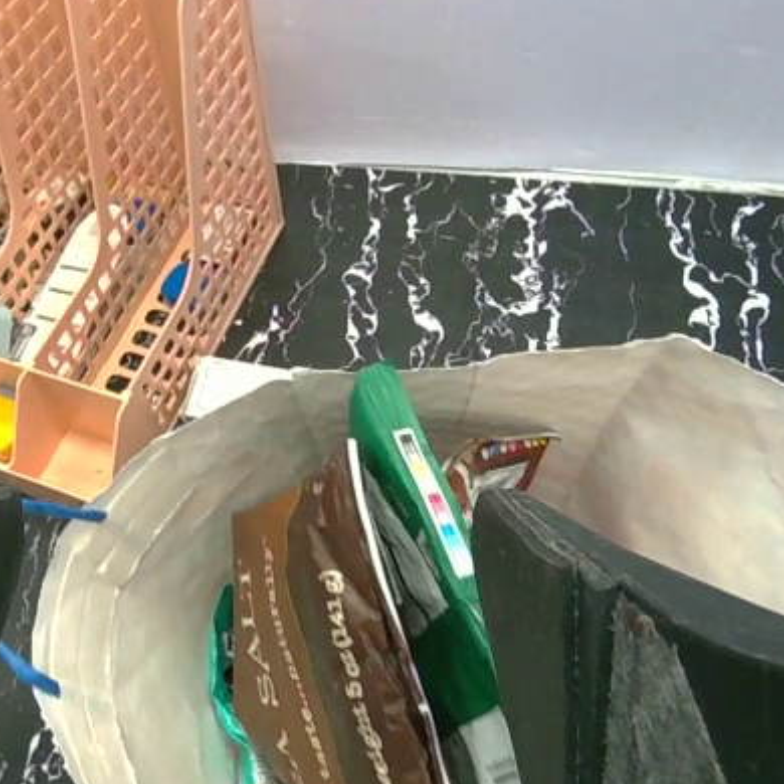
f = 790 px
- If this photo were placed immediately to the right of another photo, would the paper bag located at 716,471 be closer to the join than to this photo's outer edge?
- No
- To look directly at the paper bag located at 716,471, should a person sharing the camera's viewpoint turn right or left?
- Right
